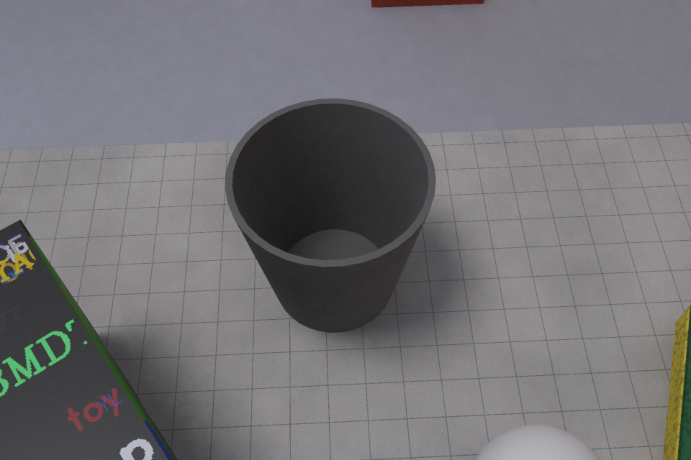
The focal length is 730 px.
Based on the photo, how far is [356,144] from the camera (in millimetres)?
340

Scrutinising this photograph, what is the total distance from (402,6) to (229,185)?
1.50 meters

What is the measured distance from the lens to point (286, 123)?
32.6 centimetres

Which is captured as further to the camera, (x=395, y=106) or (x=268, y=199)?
(x=395, y=106)

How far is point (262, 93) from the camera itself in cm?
155.7

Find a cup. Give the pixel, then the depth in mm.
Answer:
(331, 206), 373 mm

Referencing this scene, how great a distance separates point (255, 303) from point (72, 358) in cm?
13.2

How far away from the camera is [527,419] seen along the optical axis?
0.33 metres

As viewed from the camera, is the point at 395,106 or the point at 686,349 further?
the point at 395,106

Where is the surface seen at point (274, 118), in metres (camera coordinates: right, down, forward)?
(-0.031, -0.049, 0.320)

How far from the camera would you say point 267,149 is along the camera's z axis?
0.33 m

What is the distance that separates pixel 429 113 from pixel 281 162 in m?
1.22

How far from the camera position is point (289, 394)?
34.1cm

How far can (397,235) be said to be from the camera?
13.87 inches

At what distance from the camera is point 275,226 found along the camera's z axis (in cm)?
35.8

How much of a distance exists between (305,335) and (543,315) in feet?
0.39

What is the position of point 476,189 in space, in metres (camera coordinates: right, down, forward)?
(0.072, -0.022, 0.405)
